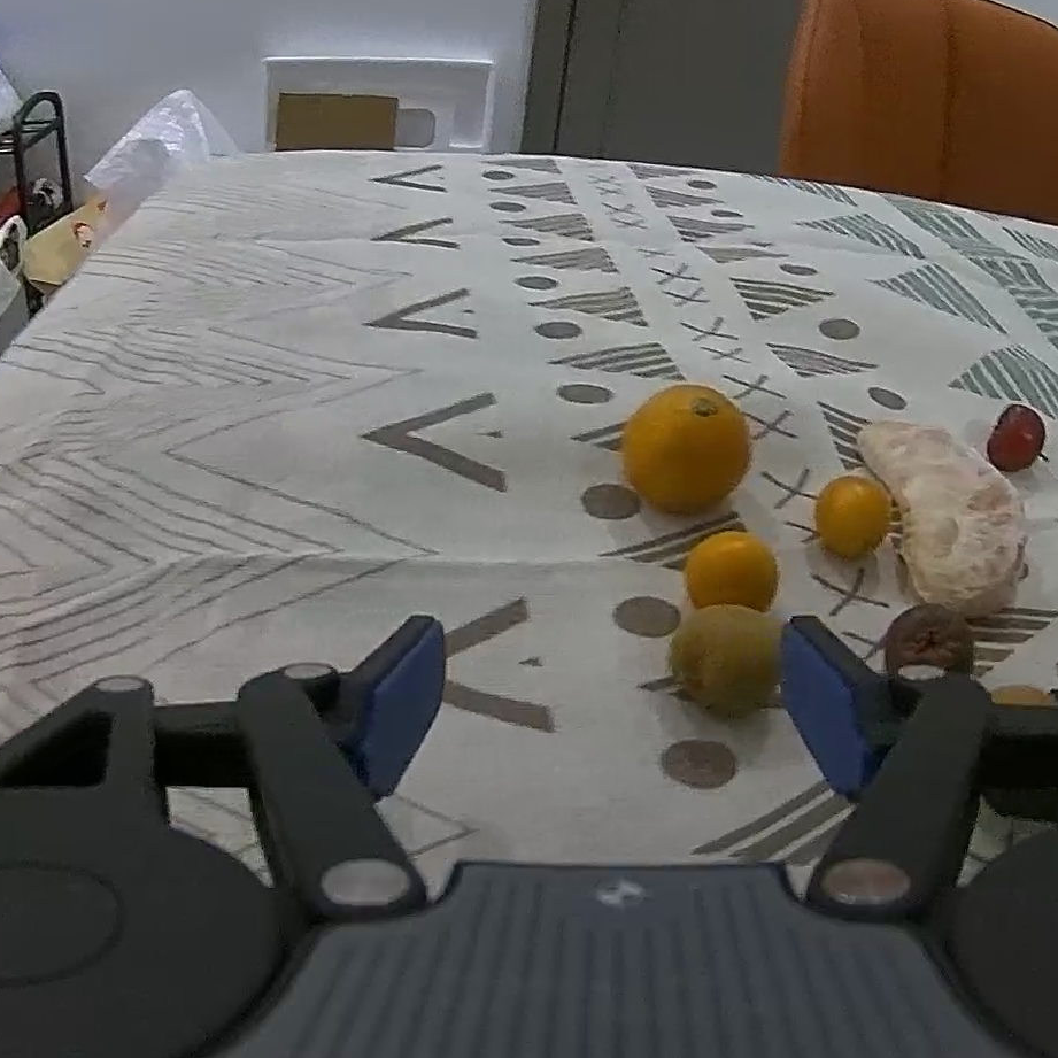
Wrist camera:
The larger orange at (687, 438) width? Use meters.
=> 0.038
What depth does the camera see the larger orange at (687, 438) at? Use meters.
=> 0.245
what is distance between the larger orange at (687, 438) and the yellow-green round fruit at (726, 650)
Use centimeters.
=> 7.2
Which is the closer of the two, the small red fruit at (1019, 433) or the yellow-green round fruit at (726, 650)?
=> yellow-green round fruit
